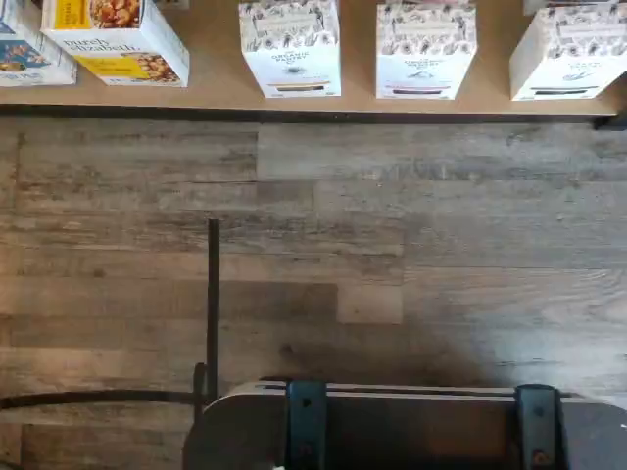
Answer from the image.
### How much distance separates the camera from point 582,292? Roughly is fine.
93 centimetres.

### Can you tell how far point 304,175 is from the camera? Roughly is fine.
99 centimetres.

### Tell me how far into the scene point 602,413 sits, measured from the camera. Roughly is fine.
60 centimetres.

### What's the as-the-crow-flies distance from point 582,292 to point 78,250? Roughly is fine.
83 centimetres.

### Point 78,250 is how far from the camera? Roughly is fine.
101 centimetres.

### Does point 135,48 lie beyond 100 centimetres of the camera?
Nope.

